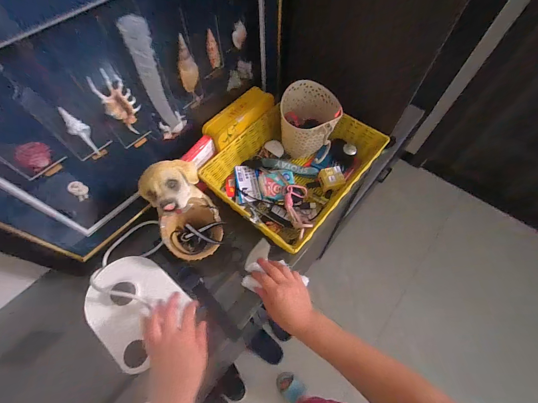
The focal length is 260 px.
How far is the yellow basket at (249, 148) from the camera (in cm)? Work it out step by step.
Edges: (351, 116), (257, 229)
Real span ≈ 32.1 cm
Apparent span = √((351 − 257)² + (229 − 116)²) = 147 px
Distance from the camera = focal length × real span ÷ apparent span = 260 × 32.1 ÷ 147 = 56.8 cm
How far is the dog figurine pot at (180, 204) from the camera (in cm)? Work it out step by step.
Edges: (157, 162), (205, 258)
Real span ≈ 18.6 cm
Apparent span = √((205 − 157)² + (258 − 162)²) = 107 px
Distance from the camera = focal length × real span ÷ apparent span = 260 × 18.6 ÷ 107 = 45.2 cm
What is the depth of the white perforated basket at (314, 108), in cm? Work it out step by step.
Edges: (304, 79), (304, 158)
Real span ≈ 17.2 cm
Apparent span = 158 − 79 = 79 px
Distance from the camera = focal length × real span ÷ apparent span = 260 × 17.2 ÷ 79 = 56.6 cm
